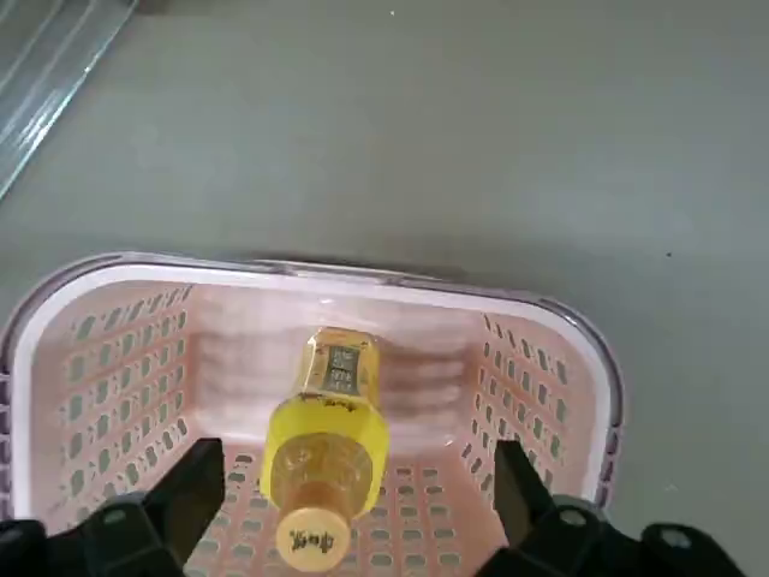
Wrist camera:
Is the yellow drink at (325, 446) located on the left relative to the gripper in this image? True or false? true
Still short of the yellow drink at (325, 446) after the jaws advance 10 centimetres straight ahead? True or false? false
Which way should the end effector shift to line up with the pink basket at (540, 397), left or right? right
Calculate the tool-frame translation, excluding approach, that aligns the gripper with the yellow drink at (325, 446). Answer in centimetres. left 2.1 and down 2.6
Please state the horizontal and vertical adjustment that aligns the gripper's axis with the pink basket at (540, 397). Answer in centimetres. right 10.1 and down 2.9
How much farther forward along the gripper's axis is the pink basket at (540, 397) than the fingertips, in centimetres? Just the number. 13.0
